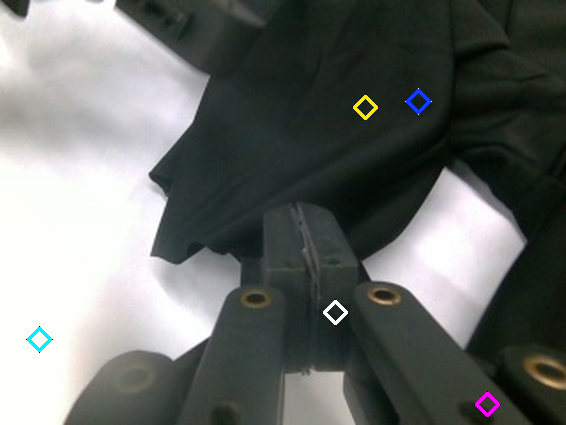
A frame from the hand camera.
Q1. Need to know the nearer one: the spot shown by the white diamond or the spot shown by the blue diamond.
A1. The spot shown by the white diamond

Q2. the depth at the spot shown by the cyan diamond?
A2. Approximately 5.2 inches

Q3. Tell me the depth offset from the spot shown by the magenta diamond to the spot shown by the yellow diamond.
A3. Approximately 3.8 inches

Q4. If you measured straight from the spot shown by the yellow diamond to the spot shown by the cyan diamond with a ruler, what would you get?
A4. Approximately 5.8 inches

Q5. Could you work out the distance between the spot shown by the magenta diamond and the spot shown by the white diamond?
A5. Approximately 1.4 inches

